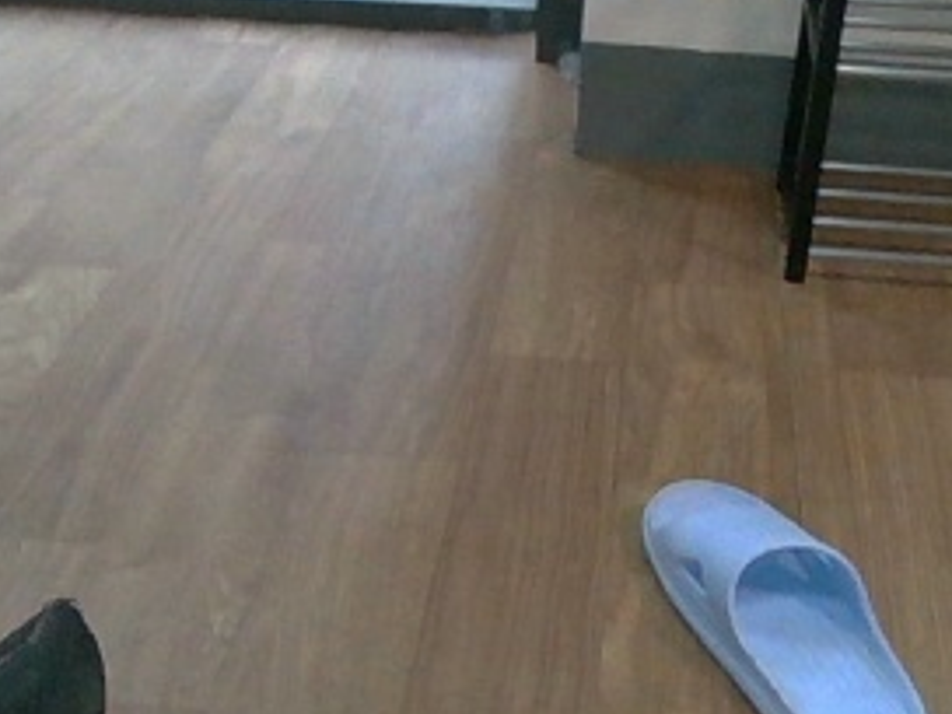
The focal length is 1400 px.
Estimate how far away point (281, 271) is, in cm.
115.7
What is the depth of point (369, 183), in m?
1.303
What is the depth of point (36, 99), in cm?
148.6
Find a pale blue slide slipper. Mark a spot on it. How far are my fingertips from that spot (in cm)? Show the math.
Where the fingertips would meet: at (651, 652), depth ≈ 10.2 cm
Pale blue slide slipper: at (778, 603), depth ≈ 77.6 cm
Ahead = object depth - fingertip depth = 77.6 - 10.2 = 67.4 cm
Right of the fingertips ≈ 13.0 cm
Down from the fingertips ≈ 11.5 cm
Distance = √(ahead² + right² + down²) = √(67.4² + 13.0² + 11.5²) = 69.6 cm
